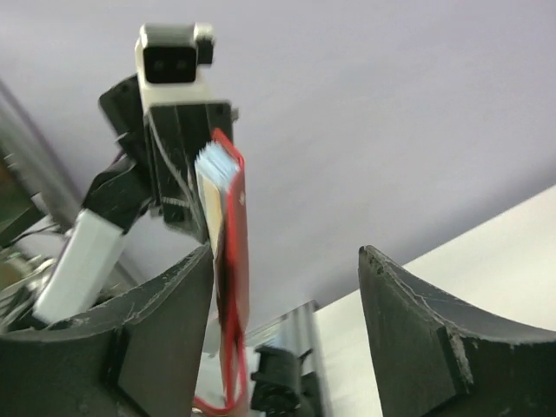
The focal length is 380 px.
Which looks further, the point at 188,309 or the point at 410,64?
the point at 410,64

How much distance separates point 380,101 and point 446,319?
2.251 feet

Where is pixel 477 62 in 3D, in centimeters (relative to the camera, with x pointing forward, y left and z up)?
(67.6, -36.7, 26.8)

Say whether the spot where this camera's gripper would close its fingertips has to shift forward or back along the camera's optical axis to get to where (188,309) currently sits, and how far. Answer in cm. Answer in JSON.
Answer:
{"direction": "back", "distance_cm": 3.9}

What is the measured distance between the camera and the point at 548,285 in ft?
1.81

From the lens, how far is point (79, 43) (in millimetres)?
670

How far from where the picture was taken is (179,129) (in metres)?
0.29

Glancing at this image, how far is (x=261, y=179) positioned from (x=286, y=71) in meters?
0.21

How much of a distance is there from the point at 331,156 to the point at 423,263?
0.942ft

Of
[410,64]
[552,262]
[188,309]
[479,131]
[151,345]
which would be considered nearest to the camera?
[151,345]

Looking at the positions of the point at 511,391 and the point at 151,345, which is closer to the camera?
the point at 511,391

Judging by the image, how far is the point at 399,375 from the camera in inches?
3.65

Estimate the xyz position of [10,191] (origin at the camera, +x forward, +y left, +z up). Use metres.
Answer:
(0.625, 0.438, 0.028)

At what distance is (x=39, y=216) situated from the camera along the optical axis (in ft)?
2.05

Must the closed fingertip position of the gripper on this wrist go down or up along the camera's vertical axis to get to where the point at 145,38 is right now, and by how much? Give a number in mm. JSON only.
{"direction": "up", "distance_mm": 145}

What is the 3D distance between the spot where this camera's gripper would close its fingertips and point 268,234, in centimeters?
65.8

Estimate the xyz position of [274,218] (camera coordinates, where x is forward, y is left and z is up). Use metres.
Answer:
(0.792, 0.007, -0.021)

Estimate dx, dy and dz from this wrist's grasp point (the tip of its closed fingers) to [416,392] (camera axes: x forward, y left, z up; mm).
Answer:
(-69, -27, -23)

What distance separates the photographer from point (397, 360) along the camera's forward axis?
9.5 centimetres

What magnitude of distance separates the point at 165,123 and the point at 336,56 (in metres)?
0.48

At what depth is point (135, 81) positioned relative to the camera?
354mm

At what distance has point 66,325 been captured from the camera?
0.08 metres

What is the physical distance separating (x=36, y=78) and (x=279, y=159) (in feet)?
1.53

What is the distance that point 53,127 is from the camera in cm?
72.3

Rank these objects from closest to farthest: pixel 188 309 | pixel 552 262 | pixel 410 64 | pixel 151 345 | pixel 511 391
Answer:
pixel 511 391 → pixel 151 345 → pixel 188 309 → pixel 552 262 → pixel 410 64

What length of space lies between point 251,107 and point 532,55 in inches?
20.68

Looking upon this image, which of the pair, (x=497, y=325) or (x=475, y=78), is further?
(x=475, y=78)
